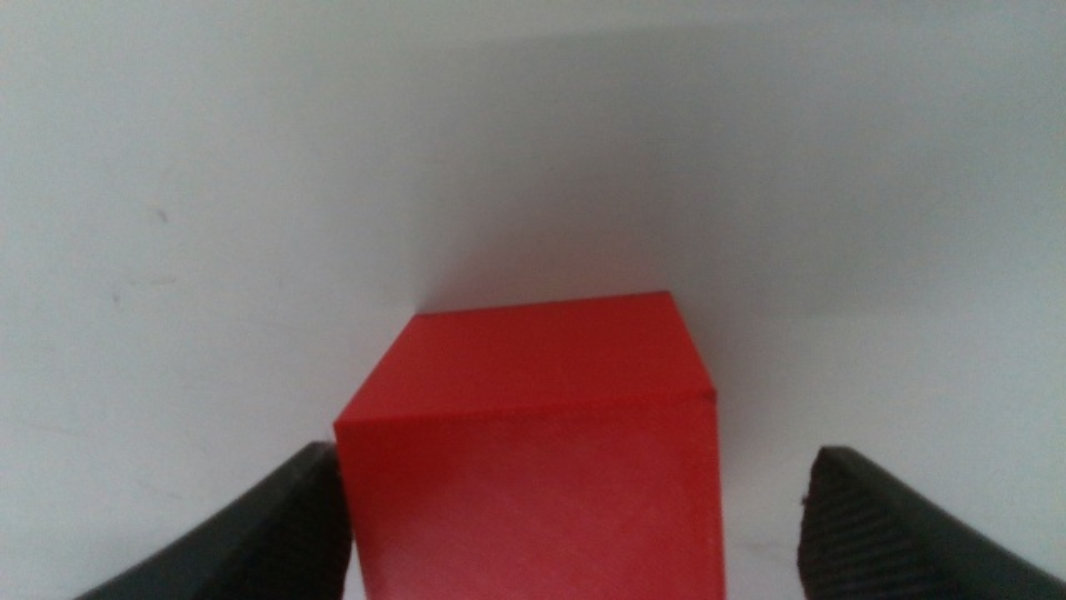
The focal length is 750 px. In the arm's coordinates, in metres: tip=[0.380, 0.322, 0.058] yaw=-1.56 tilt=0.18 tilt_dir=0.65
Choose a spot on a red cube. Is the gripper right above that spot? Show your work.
Red cube: pixel (533, 450)
Spot straight below the gripper: (575, 499)
Offset right in the picture ~ -0.005 m
Offset up in the picture ~ 0.014 m
Picture right, in the arm's axes = (cos(yaw), sin(yaw)) = (cos(-1.56), sin(-1.56)) = (0.011, -1.000)
Picture up, in the arm's axes = (-sin(yaw), cos(yaw)) = (1.000, 0.011)
Move = offset right * picture right + offset up * picture up = -0.005 * (0.011, -1.000) + 0.014 * (1.000, 0.011) = (0.014, 0.005) m
Goal = tip + move = (0.380, 0.322) + (0.014, 0.005) = (0.394, 0.327) m
Distance to move = sqrt(0.014**2 + 0.005**2) = 0.015 m
Lined up (within 0.02 m)? 0.015 < 0.02, so yes
